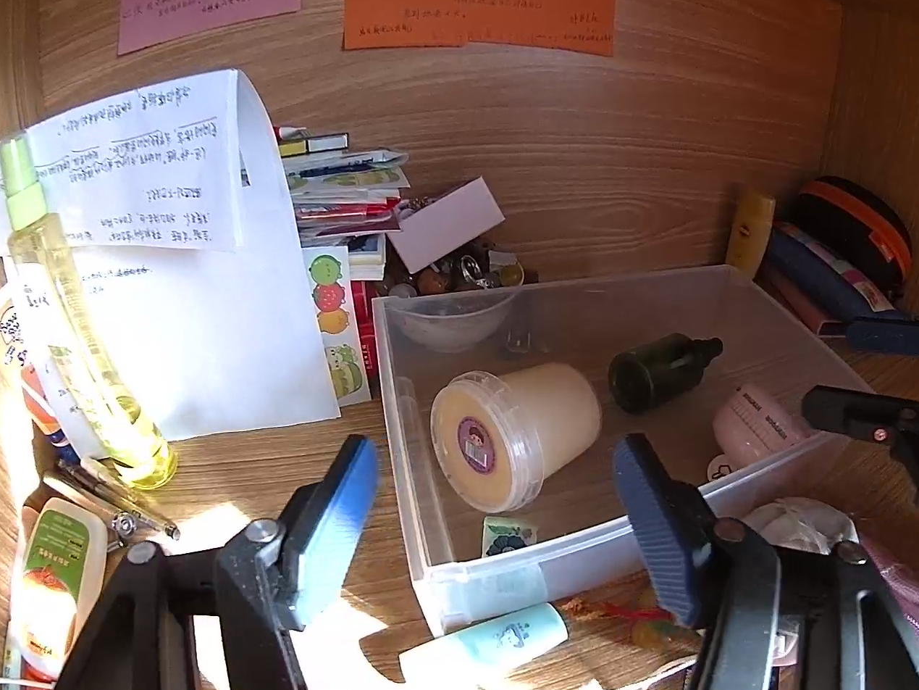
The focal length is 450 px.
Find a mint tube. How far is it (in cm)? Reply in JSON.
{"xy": [491, 639], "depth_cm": 15.3}
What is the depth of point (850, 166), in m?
0.372
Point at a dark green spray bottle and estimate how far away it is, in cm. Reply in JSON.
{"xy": [657, 371], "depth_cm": 26.2}
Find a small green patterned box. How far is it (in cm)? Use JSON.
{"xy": [507, 534], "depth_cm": 19.3}
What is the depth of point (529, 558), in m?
0.127
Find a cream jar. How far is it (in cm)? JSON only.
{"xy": [520, 433], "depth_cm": 18.5}
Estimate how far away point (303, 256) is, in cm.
22.3
